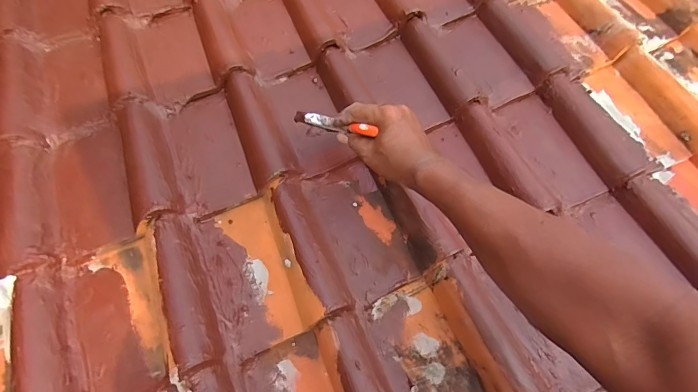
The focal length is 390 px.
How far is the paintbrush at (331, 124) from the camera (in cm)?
54.6
